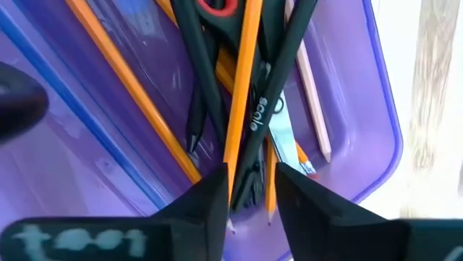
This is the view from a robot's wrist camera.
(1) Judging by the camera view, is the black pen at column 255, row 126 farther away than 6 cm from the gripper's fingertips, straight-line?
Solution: no
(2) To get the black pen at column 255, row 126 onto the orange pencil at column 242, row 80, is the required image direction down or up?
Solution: up
